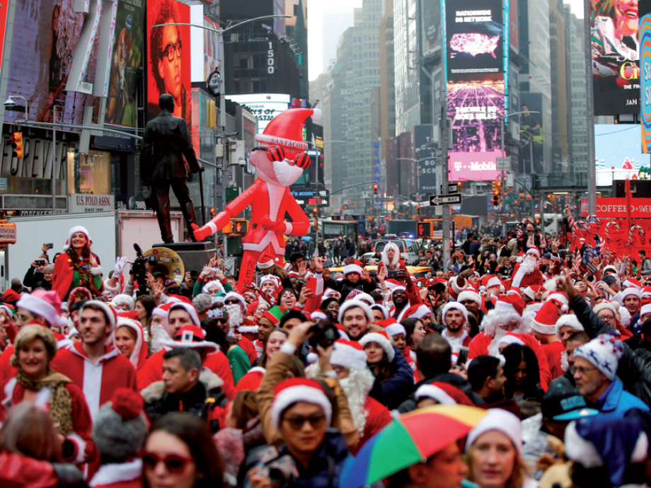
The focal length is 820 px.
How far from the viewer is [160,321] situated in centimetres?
640

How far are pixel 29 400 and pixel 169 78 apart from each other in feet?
135

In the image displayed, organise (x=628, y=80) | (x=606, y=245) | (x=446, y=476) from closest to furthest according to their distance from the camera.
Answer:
(x=446, y=476), (x=606, y=245), (x=628, y=80)

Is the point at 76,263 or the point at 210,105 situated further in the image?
the point at 210,105

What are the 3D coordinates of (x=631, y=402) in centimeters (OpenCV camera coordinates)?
(159, 83, 427)

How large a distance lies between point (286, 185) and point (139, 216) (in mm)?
7642

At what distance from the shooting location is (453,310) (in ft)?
24.1

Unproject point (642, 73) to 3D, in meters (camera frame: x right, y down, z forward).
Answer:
(11.21, -6.05, 29.04)

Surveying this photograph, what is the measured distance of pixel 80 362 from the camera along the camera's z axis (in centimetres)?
498

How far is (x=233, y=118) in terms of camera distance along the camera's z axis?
215 feet

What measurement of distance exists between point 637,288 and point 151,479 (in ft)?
24.6

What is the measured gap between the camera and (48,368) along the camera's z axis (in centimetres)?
446

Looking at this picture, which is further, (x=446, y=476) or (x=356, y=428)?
(x=356, y=428)

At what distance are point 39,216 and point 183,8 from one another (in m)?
27.1

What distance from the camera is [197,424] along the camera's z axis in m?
3.38

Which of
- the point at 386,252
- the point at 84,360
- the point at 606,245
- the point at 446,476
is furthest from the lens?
the point at 606,245

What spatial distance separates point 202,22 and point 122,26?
19.6 meters

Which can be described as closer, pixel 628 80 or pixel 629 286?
pixel 629 286

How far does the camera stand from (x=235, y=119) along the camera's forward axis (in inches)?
2690

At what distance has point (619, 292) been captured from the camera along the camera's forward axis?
32.8ft

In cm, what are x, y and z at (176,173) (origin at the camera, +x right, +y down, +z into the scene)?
(-236, -112, 1300)

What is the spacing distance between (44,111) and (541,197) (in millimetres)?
34741

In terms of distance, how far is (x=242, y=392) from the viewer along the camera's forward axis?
430 centimetres
